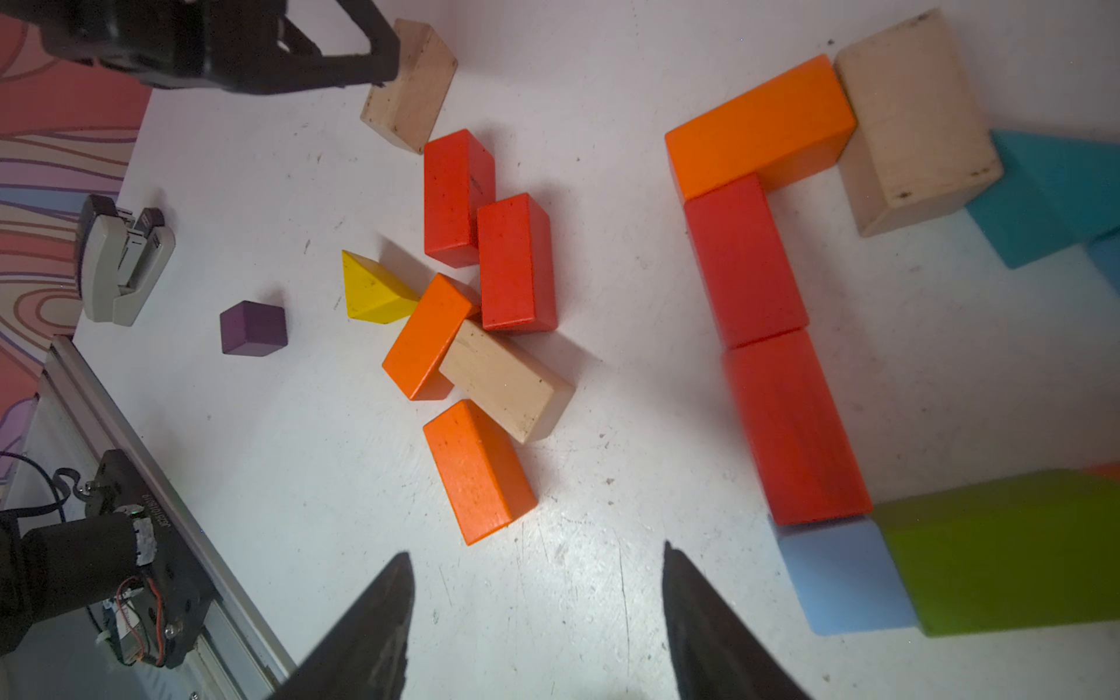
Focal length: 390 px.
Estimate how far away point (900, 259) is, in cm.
15.4
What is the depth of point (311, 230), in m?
0.293
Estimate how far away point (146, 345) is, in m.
0.374
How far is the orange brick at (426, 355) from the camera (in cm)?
19.5
